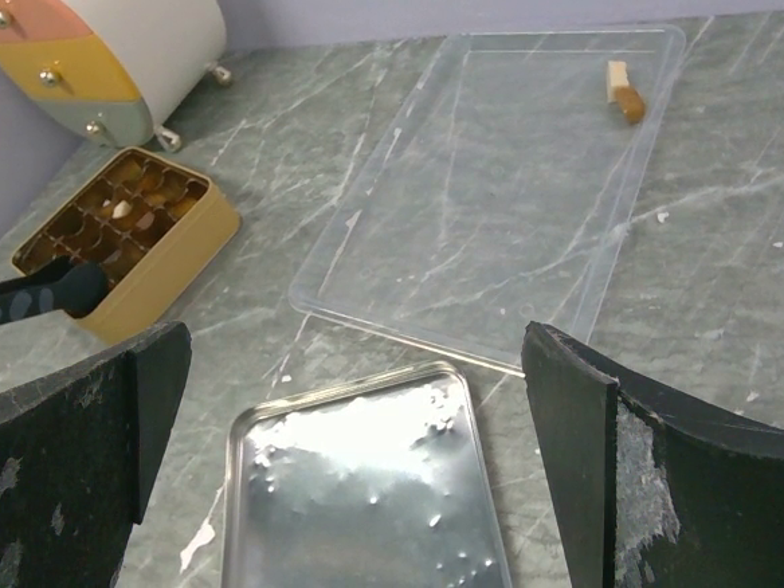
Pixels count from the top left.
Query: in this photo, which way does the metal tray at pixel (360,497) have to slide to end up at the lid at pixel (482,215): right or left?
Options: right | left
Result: right
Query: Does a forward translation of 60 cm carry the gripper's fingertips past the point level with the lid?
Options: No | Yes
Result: Yes
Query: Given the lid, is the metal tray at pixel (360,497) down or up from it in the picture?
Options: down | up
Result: down
